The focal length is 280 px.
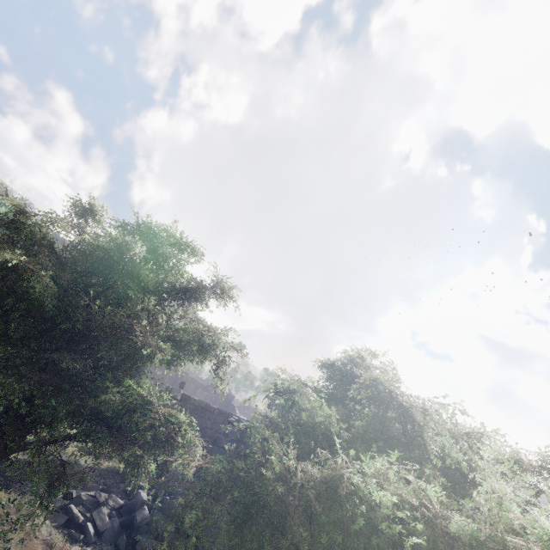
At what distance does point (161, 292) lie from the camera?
7711 mm

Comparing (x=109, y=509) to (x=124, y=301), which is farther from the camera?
(x=109, y=509)

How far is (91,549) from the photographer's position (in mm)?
8500

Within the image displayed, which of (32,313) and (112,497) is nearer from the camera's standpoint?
(32,313)

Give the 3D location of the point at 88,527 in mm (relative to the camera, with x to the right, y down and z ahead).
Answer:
(-6020, 8162, 8898)

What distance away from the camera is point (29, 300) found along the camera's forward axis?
6188 mm

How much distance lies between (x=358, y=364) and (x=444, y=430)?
359cm

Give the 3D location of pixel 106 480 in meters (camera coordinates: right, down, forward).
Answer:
(-7.56, 9.22, 12.31)

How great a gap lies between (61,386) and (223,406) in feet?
184

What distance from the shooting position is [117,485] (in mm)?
12383

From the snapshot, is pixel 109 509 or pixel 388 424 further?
pixel 109 509

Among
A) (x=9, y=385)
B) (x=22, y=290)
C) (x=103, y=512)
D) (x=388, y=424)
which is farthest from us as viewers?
(x=103, y=512)

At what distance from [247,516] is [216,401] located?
58.2 meters

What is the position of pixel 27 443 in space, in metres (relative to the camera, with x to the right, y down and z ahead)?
(-5.86, 3.99, 6.52)

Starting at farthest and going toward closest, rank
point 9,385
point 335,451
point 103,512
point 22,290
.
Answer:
point 103,512
point 22,290
point 9,385
point 335,451

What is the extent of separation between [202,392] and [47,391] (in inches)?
1739

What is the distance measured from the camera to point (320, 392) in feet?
28.3

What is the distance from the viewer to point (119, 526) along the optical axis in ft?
31.1

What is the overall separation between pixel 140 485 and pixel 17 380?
9.34m

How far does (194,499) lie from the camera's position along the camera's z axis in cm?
329

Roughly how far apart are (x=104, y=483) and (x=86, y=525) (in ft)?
11.3

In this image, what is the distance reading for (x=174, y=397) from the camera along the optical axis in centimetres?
1448

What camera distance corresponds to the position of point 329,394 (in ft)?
27.5
